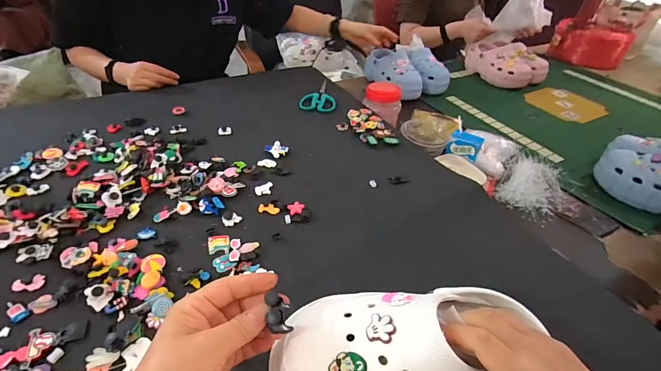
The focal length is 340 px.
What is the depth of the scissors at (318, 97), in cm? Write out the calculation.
Edge pixels: (298, 103), (336, 103)
Real size parallel to the image plane ≈ 9.5 cm
Size in pixels = 336 − 298 = 38 px
Distance from the camera = focal length × real size ÷ size in pixels = 340 × 9.5 ÷ 38 = 85.0 cm
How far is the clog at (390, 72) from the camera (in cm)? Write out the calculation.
Edge pixels: (364, 74), (420, 74)
Real size parallel to the image plane ≈ 19.2 cm
Size in pixels = 420 − 364 = 56 px
Distance from the camera = focal length × real size ÷ size in pixels = 340 × 19.2 ÷ 56 = 116.6 cm
